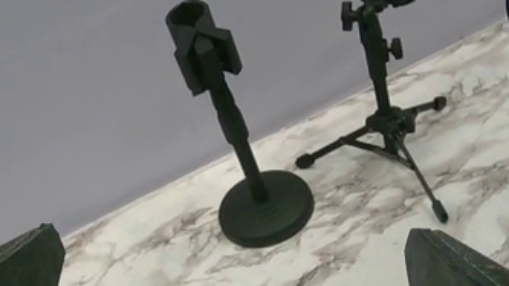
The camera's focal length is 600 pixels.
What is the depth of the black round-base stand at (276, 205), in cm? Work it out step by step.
Actual size ≈ 10.7 cm
Opposite edges: (220, 227), (310, 192)
Apparent size = √((310 - 220)² + (227 - 192)²) = 97 px
Distance = focal length · actual size / apparent size = 600 · 10.7 / 97 = 66.2 cm
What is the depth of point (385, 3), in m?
0.588
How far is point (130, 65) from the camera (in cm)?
67.8
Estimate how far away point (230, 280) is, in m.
0.623
